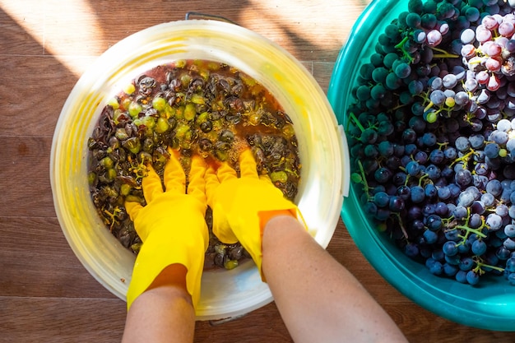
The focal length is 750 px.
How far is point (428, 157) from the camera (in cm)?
105.0
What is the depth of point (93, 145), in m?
1.10
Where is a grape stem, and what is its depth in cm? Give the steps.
Pixel: (364, 178)
Endpoints: (359, 159), (368, 196)
Apparent size = sqrt((368 - 359)**2 + (196 - 159)**2) = 38 px
Actual size ~ 5.2 cm
Depth = focal length * actual size / apparent size = 750 * 5.2 / 38 = 102.6 cm
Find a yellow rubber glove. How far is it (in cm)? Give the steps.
Pixel: (171, 227)
Endpoints: (128, 308), (178, 153)
Apparent size = sqrt((178 - 128)**2 + (308 - 153)**2) = 163 px
Actual size ~ 21.8 cm
Depth = focal length * actual size / apparent size = 750 * 21.8 / 163 = 100.3 cm
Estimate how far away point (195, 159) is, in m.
1.14
